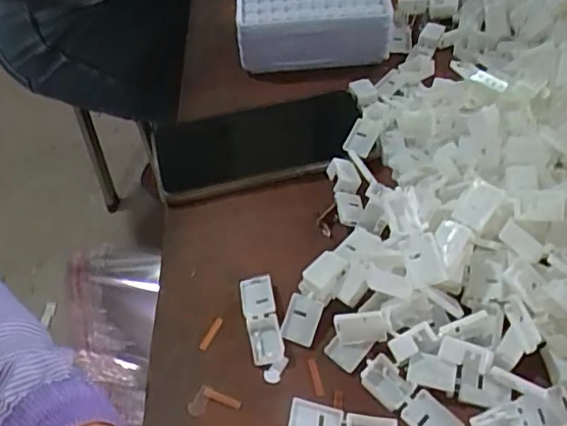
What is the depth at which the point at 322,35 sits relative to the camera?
19.20 inches

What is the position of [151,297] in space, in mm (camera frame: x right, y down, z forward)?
(-200, 128, 855)

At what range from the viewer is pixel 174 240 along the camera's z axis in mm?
392

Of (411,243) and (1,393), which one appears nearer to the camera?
(1,393)

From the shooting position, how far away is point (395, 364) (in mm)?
317

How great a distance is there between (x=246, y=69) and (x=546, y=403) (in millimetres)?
353

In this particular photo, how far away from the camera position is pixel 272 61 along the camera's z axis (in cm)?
51.4

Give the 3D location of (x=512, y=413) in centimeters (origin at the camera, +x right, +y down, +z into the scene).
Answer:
(11.7, 10.2, 29.7)

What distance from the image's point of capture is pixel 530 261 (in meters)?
0.321

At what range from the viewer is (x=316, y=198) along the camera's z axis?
0.409m

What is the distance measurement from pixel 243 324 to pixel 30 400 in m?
0.132

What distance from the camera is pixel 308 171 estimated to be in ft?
1.391

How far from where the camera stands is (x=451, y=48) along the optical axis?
52.5 centimetres

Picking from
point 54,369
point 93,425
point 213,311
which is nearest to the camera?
point 93,425

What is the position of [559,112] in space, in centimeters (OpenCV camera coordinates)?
(18.5, -6.7, 38.5)

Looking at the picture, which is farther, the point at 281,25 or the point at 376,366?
the point at 281,25

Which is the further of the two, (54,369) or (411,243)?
(411,243)

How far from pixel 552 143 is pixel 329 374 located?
20.1 centimetres

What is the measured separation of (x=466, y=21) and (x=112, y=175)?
3.715 ft

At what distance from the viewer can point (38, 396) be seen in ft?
0.794

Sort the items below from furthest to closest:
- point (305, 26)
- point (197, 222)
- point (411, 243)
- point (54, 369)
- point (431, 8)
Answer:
1. point (431, 8)
2. point (305, 26)
3. point (197, 222)
4. point (411, 243)
5. point (54, 369)

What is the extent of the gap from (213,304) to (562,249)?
0.675 feet

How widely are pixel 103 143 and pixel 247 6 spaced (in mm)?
1023
